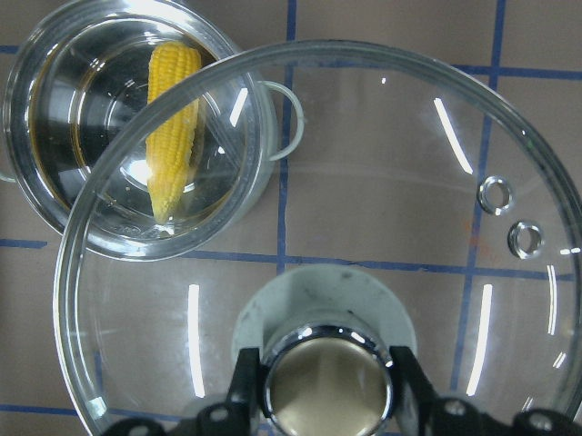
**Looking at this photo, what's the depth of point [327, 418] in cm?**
13.1

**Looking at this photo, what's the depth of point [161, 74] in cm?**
40.5

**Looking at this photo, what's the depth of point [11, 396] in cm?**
58.3

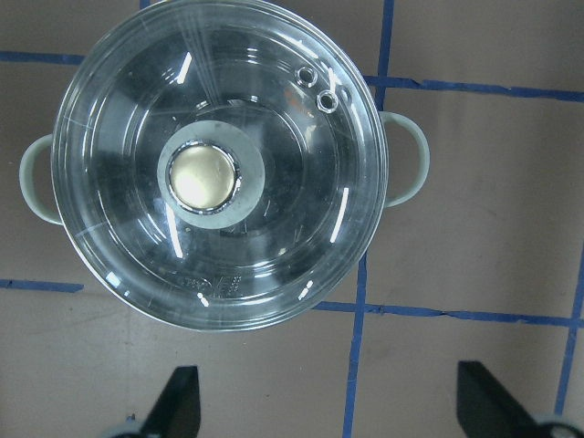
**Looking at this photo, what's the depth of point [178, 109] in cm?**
36.1

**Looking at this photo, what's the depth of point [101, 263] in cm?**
31.9

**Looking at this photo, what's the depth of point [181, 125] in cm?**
36.9

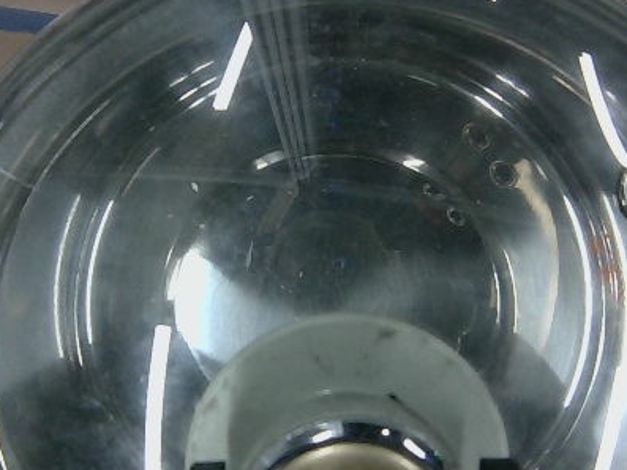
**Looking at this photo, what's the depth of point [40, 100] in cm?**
17.8

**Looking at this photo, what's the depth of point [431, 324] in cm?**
22.4

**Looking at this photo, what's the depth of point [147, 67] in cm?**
18.4

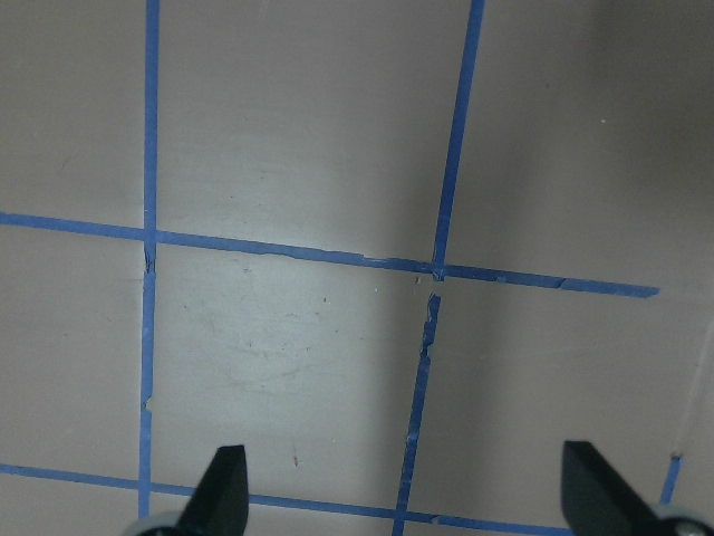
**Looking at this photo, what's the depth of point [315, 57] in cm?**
39.3

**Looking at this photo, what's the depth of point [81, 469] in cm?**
48.3

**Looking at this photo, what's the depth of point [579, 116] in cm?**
39.9

